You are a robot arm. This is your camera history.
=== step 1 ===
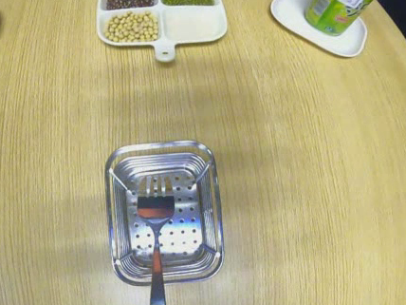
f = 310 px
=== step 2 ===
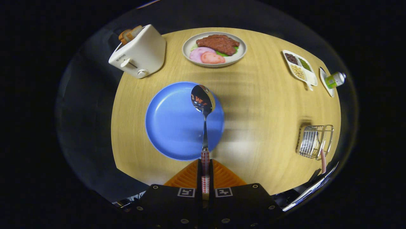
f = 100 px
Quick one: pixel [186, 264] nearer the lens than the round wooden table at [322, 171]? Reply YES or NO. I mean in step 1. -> YES
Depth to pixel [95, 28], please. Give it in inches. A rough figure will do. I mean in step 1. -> 14 inches
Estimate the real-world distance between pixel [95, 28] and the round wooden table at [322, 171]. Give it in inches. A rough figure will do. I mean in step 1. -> 13 inches
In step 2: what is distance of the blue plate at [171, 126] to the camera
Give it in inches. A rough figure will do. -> 10 inches
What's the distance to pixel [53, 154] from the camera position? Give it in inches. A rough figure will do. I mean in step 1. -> 12 inches
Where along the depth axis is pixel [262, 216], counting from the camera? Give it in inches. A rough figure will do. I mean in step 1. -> 12 inches
